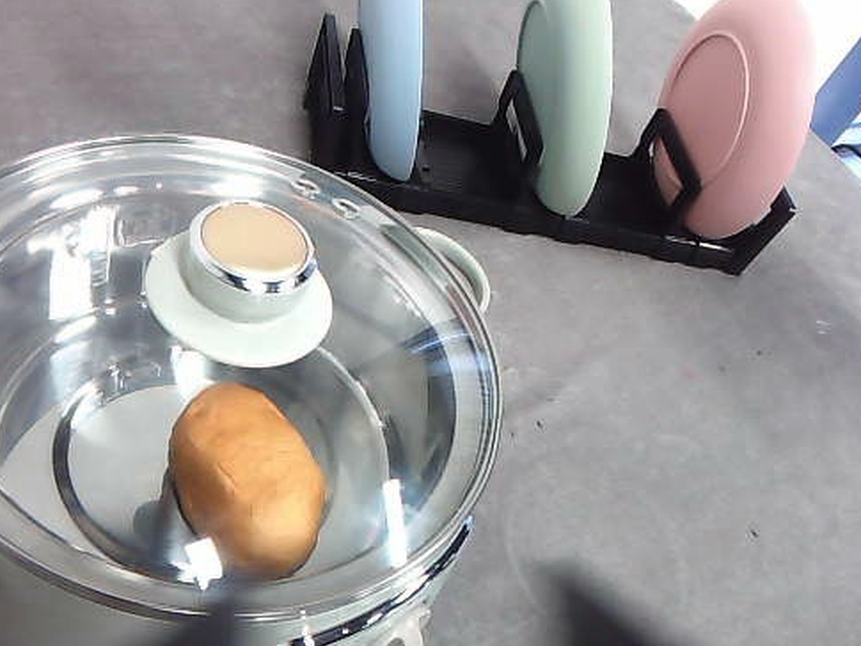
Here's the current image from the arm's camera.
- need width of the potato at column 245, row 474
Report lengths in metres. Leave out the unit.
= 0.083
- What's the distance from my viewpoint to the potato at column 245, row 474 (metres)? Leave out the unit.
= 0.339
